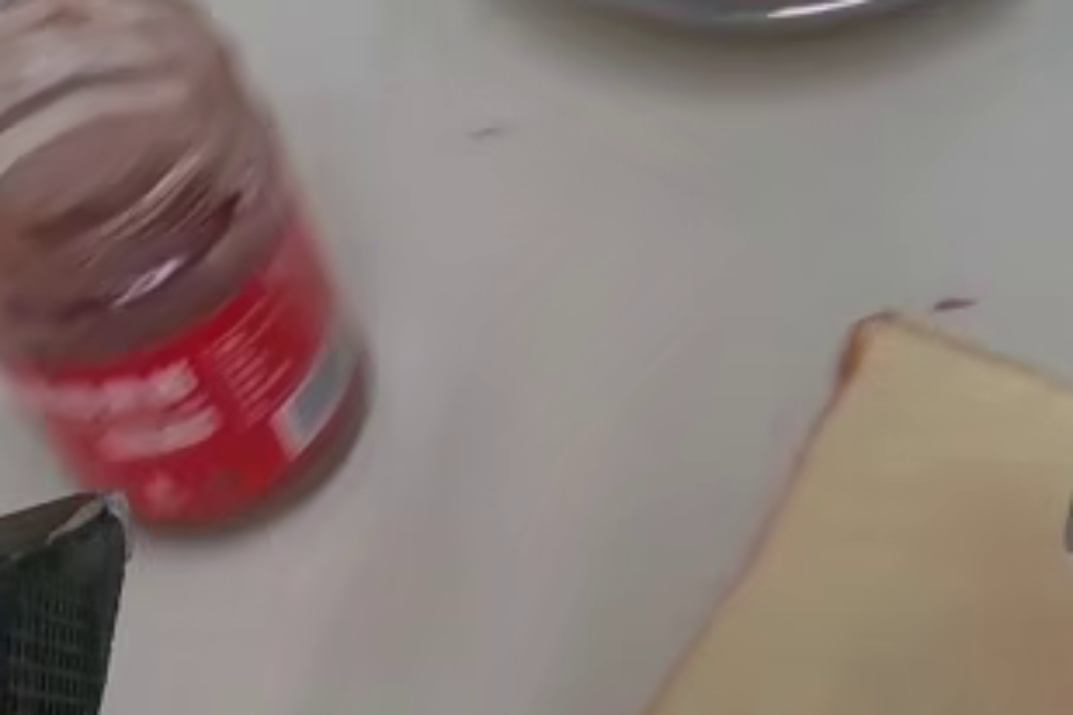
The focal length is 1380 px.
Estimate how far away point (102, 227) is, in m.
0.187
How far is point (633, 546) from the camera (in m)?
0.226
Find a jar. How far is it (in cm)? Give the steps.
Position in the image: (78, 161)
Edge pixels: (0, 4), (255, 513)
Span in the image = √((255 - 0)² + (513 - 4)²) = 569 px
Actual span ≈ 8.8 cm
Distance = focal length · actual span / span in the image = 1380 · 8.8 / 569 = 21.3 cm
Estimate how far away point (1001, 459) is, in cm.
20.5
